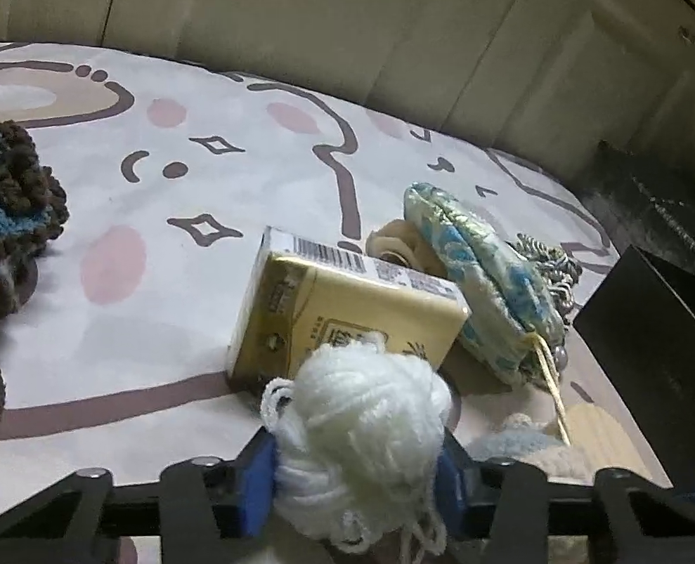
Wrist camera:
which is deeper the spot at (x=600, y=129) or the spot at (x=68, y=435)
spot at (x=600, y=129)

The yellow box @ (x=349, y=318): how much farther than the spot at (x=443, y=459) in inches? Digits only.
1.9

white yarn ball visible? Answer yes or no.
yes

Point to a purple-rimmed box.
not in the image

